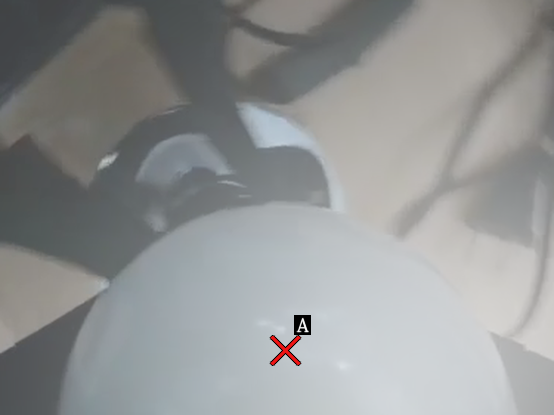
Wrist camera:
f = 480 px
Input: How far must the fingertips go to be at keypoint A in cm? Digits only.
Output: 5.0
